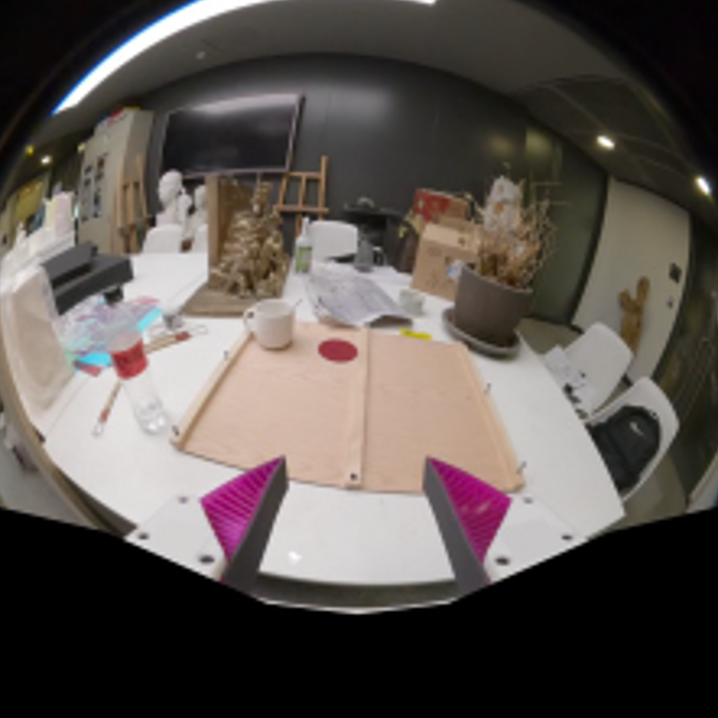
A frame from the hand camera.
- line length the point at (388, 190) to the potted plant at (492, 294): 84 in
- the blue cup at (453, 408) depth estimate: not in frame
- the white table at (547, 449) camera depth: 18 in
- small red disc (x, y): (339, 352)
